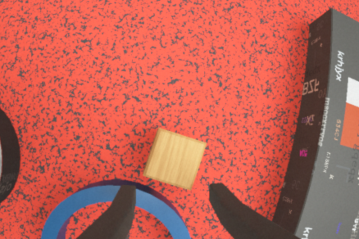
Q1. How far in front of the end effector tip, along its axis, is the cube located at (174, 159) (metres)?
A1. 0.006 metres

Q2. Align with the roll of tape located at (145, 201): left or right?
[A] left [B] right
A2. A

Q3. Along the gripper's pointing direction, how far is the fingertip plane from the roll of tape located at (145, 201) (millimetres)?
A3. 6 millimetres

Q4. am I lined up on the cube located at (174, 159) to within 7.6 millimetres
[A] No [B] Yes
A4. A

